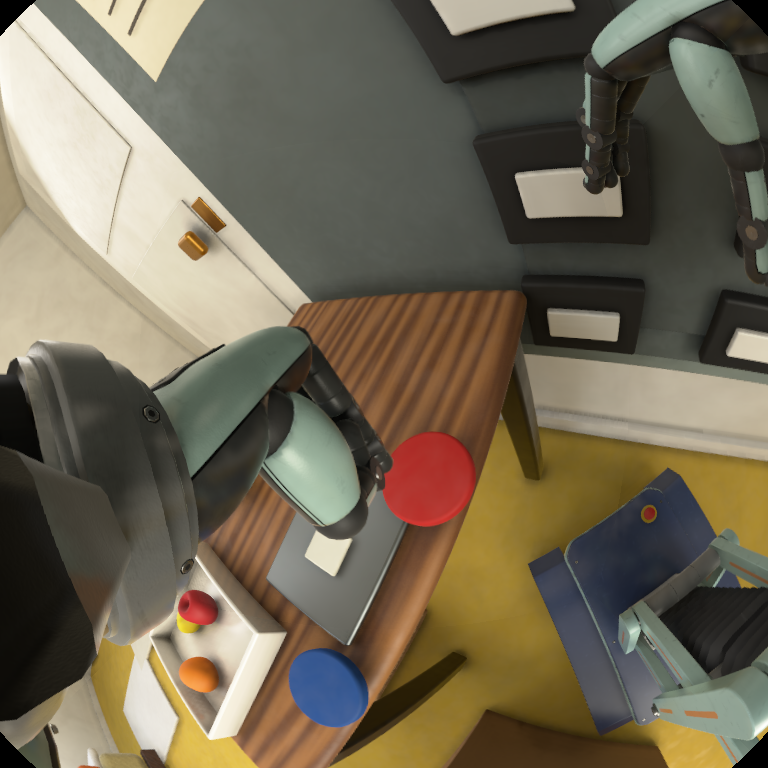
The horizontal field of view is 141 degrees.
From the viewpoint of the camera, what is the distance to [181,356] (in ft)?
9.150

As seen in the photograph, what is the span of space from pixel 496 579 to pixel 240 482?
1.045 meters

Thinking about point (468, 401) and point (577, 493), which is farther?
point (577, 493)

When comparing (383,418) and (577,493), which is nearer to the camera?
(383,418)

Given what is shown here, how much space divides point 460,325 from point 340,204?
10.37 inches

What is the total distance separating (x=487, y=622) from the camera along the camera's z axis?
750 mm

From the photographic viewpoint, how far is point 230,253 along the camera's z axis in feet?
2.217

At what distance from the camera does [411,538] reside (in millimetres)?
289

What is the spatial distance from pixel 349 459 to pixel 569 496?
102.5 cm

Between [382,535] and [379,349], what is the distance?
10.49 inches

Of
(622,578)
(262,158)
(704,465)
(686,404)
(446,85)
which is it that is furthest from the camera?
(704,465)

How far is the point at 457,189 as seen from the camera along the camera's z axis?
0.331 m

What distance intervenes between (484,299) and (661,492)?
721mm

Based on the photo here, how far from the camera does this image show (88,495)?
0.74 inches

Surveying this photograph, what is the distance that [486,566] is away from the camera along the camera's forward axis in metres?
0.862

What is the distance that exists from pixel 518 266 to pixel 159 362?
130.29 inches

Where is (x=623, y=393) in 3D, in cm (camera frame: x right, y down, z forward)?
(66.3, 2.6, 68.8)

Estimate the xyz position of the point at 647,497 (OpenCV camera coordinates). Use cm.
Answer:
(68.3, 29.4, 56.8)

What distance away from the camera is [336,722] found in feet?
0.528

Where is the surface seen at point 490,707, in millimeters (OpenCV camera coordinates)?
(335, 1016, 558)

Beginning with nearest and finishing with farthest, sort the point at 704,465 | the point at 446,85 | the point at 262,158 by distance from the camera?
the point at 446,85, the point at 262,158, the point at 704,465

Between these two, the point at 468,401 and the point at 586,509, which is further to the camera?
the point at 586,509

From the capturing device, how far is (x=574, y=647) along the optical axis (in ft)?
1.628
